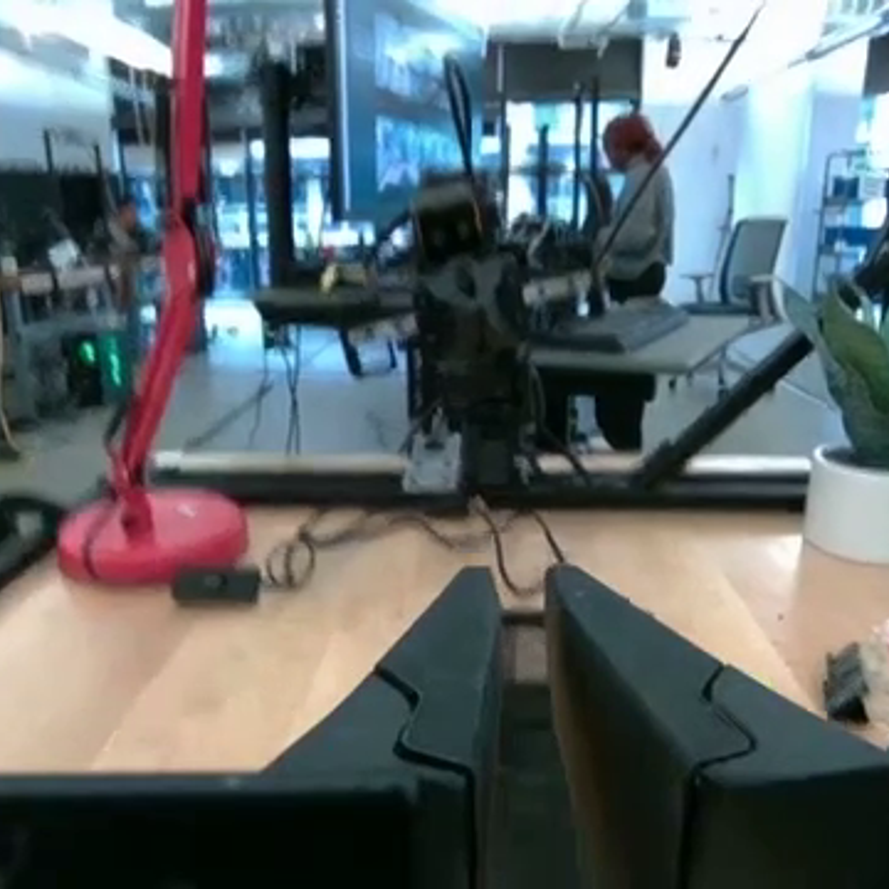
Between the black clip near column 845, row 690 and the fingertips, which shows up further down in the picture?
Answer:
the black clip near column 845, row 690
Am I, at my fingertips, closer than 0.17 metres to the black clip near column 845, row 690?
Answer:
nope
